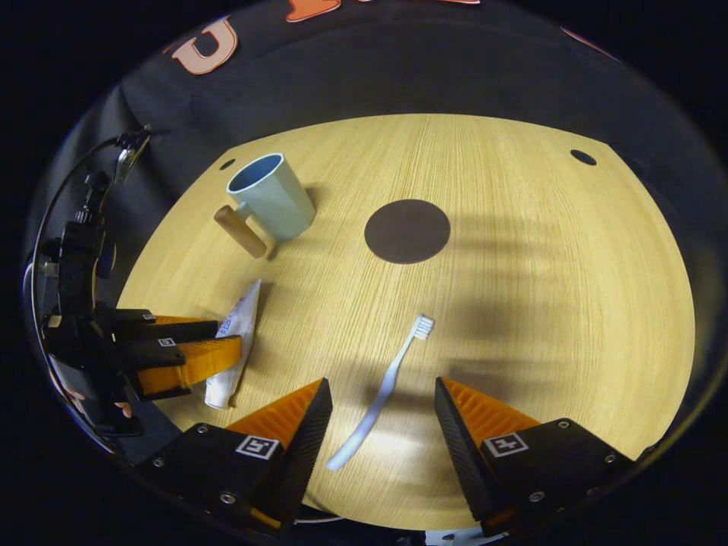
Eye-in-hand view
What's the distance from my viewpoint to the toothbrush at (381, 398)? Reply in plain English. About 15.2 centimetres from the camera.
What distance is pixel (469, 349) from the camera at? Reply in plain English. Estimated at 15.8 centimetres.
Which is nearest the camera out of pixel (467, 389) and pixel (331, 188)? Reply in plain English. Should be pixel (467, 389).
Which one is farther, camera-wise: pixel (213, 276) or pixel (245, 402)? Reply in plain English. Pixel (213, 276).
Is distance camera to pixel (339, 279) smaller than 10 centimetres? No
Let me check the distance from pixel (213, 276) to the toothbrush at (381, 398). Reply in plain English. Around 25.3 centimetres.
